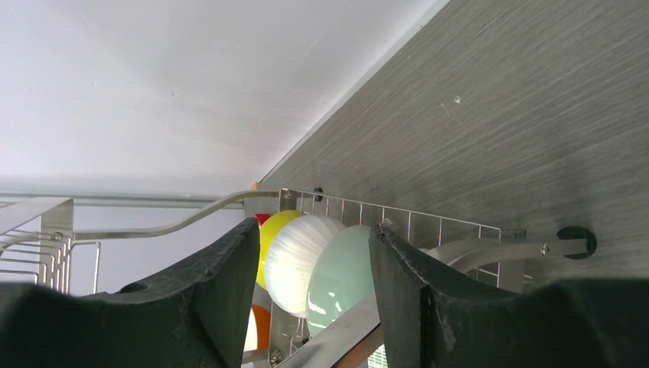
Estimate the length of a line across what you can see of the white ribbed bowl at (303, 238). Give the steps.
Actual size ≈ 10.0 cm
Edges: (277, 304), (316, 216)
Size in pixels = sqrt((316 - 277)^2 + (304 - 216)^2) = 96 px
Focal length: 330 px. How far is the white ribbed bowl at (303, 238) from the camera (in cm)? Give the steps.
Depth = focal length * actual size / size in pixels = 330 * 10.0 / 96 = 34.4 cm
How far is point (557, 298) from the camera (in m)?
0.037
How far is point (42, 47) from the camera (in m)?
0.381
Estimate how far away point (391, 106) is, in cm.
41.4
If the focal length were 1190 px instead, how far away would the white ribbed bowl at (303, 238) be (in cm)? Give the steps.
Depth = focal length * actual size / size in pixels = 1190 * 10.0 / 96 = 124.0 cm
